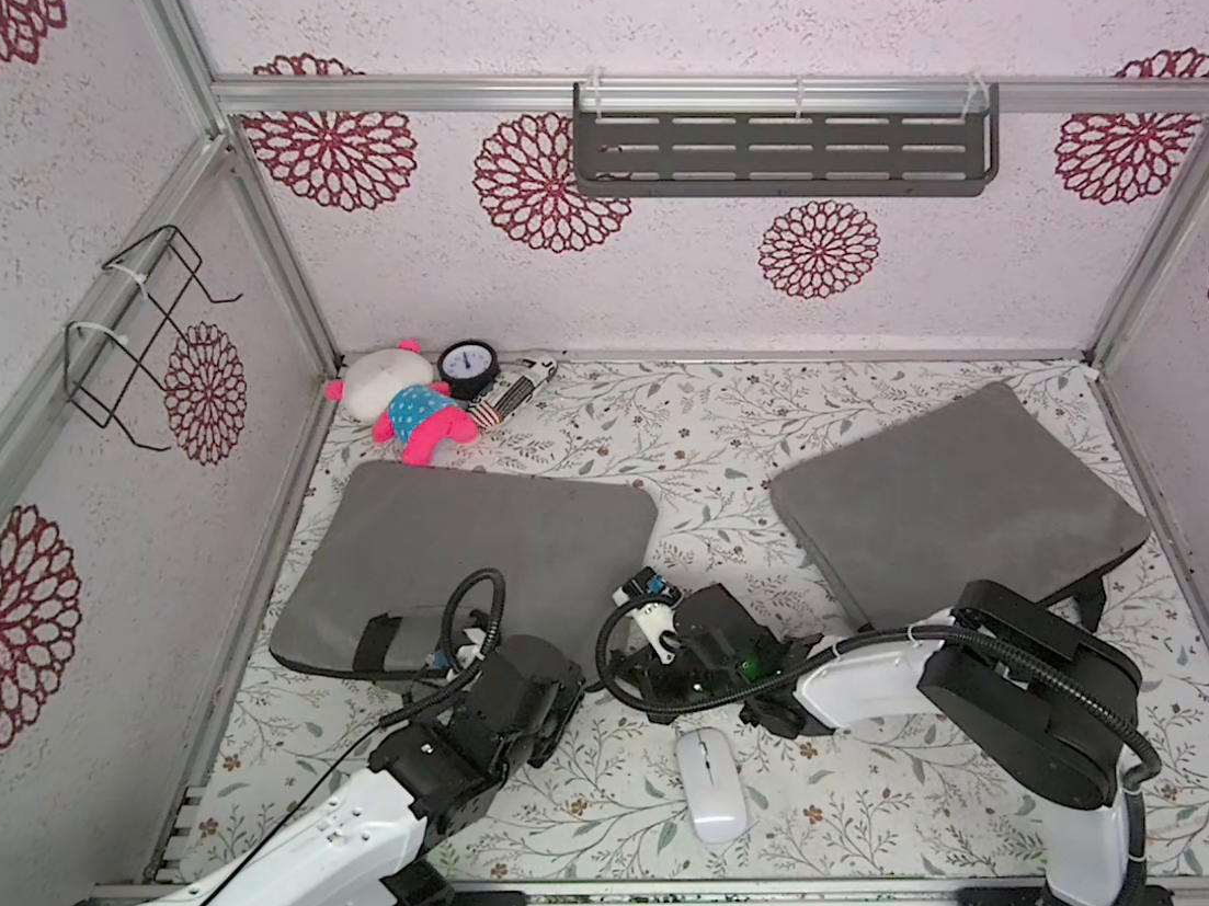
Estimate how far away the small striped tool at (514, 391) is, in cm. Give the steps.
Physical size ≈ 14.8 cm
Edges: (473, 422), (554, 360)
Size in the image = √((554 − 473)² + (422 − 360)²) = 102 px
Focal length ≈ 820 px
Depth = focal length × physical size / size in the image = 820 × 14.8 / 102 = 119.0 cm
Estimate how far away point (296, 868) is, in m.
0.508
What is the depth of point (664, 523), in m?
1.052
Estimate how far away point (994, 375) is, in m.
1.221
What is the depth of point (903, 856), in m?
0.804
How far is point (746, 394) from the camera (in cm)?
119.7
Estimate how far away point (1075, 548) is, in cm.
99.2
